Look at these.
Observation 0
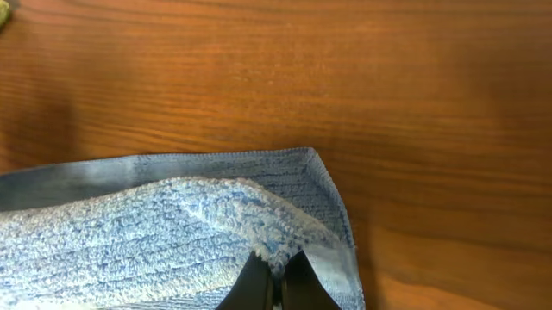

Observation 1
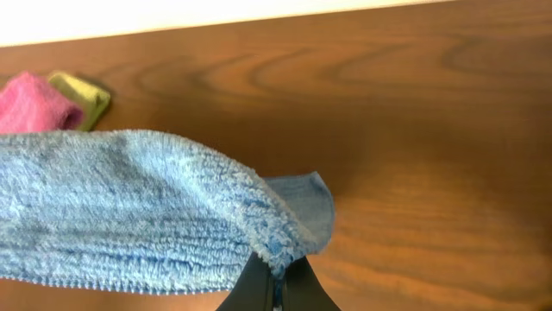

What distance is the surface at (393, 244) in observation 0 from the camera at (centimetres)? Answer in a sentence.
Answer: The range from the camera to the surface at (393, 244) in observation 0 is 15.6 centimeters.
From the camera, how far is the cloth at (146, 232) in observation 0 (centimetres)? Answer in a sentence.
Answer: The distance from the camera to the cloth at (146, 232) in observation 0 is 16.5 centimeters.
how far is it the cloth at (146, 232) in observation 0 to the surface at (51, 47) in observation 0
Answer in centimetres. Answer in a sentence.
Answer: In the real scene, the cloth at (146, 232) in observation 0 and the surface at (51, 47) in observation 0 are separated by 23.6 centimeters, point to point.
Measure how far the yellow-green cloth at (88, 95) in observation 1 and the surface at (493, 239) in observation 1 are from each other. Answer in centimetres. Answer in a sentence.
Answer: The 3D distance between the yellow-green cloth at (88, 95) in observation 1 and the surface at (493, 239) in observation 1 comes to 54.1 centimeters.
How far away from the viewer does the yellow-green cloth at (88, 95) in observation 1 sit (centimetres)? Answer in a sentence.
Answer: The estimated depth of the yellow-green cloth at (88, 95) in observation 1 from the camera is 42.9 centimeters.
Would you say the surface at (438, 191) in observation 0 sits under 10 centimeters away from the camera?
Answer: No
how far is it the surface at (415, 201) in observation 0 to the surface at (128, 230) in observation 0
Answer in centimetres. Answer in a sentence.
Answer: From the surface at (415, 201) in observation 0 to the surface at (128, 230) in observation 0 it is 17.0 centimeters.
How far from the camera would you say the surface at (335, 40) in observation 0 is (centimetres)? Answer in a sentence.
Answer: The estimated depth of the surface at (335, 40) in observation 0 from the camera is 19.9 centimeters.
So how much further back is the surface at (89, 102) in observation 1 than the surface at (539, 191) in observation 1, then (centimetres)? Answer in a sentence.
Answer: Taking the surface at (539, 191) in observation 1 as the reference, the surface at (89, 102) in observation 1 is farther away by 17.5 centimeters.
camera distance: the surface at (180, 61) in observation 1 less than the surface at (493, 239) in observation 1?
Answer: No
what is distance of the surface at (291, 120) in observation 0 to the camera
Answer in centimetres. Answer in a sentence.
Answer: The estimated depth of the surface at (291, 120) in observation 0 from the camera is 19.0 centimeters.
